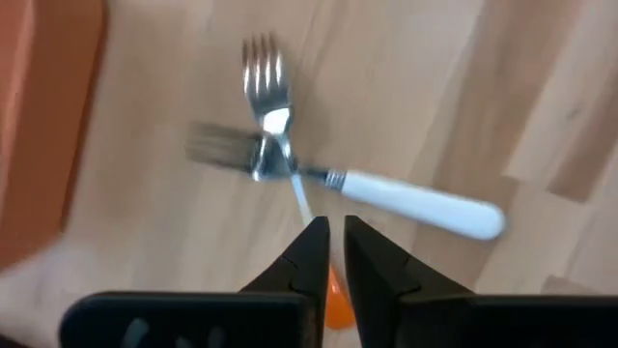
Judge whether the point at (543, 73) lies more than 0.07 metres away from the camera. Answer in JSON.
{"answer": true}

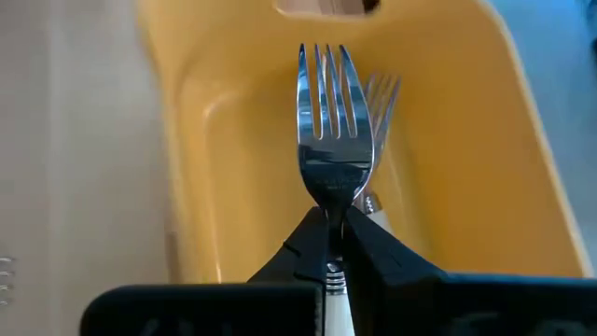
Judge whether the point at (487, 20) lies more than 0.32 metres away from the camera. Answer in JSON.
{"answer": false}

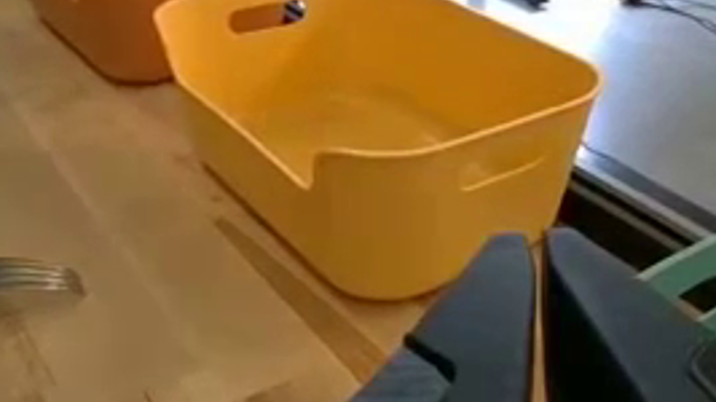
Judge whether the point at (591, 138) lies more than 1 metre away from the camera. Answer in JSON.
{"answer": true}

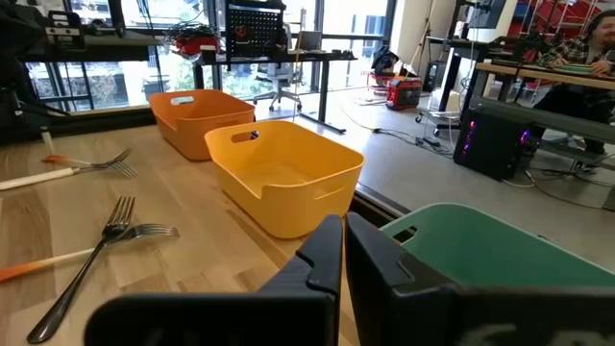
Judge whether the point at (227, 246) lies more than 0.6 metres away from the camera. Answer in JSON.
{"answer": false}

